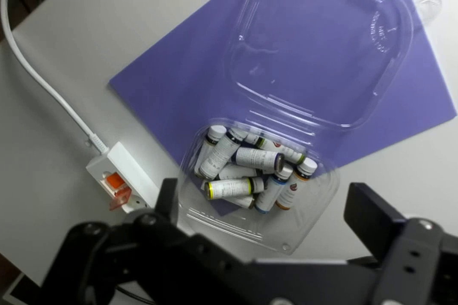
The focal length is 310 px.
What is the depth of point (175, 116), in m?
0.421
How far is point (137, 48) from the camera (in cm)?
38.4
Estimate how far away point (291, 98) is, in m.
0.382
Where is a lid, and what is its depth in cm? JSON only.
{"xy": [318, 49], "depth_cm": 34.9}
